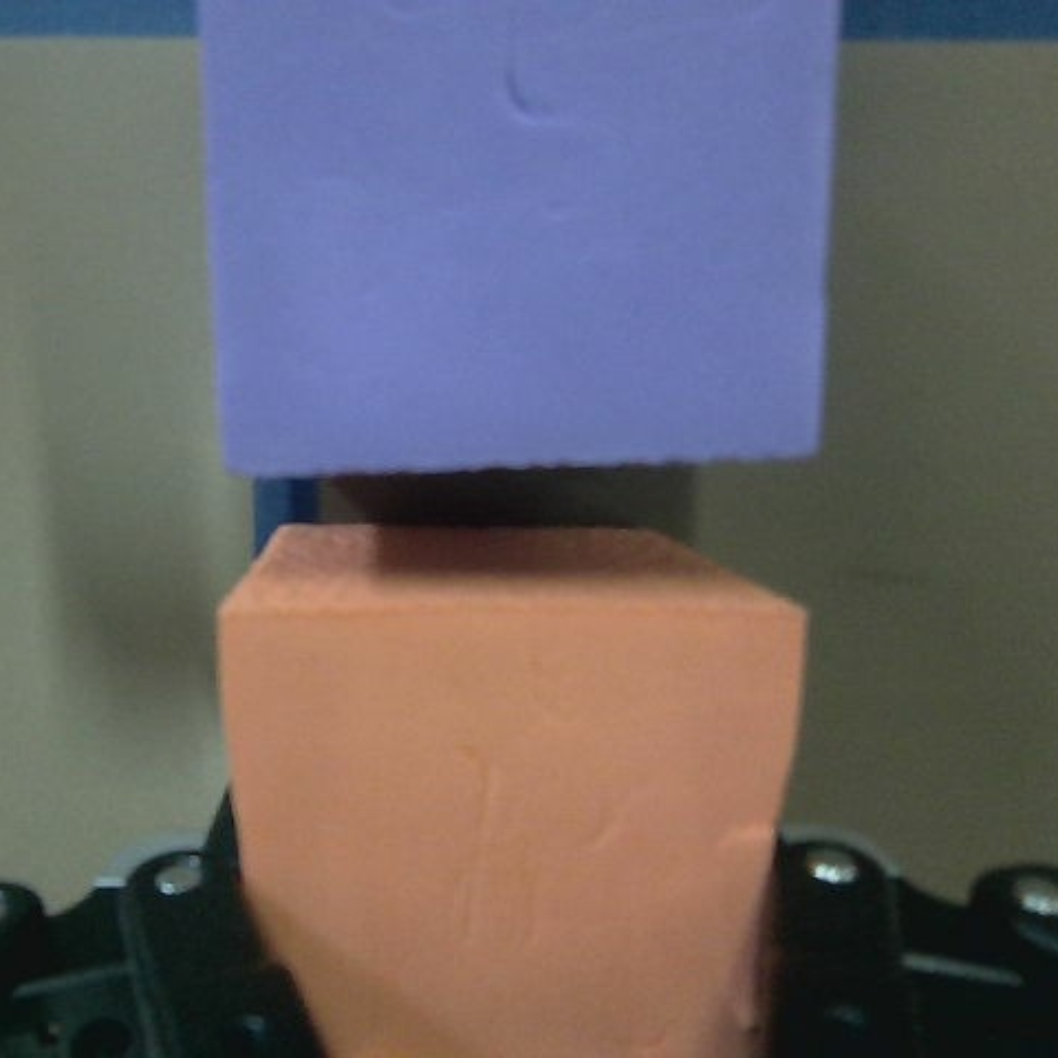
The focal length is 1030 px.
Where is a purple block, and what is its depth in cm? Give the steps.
Location: (523, 230)
Edge pixels: (212, 238), (825, 238)
Apparent size = 825 - 212 = 613 px
Physical size ≈ 5.9 cm
Distance from the camera = focal length · physical size / apparent size = 1030 · 5.9 / 613 = 9.9 cm
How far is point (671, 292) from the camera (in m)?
0.099
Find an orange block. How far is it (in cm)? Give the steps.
Location: (512, 739)
Edge pixels: (234, 792), (781, 792)
Apparent size = 781 - 234 = 547 px
Physical size ≈ 5.7 cm
Distance from the camera = focal length · physical size / apparent size = 1030 · 5.7 / 547 = 10.7 cm
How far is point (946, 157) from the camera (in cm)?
15.7
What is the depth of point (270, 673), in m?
0.106
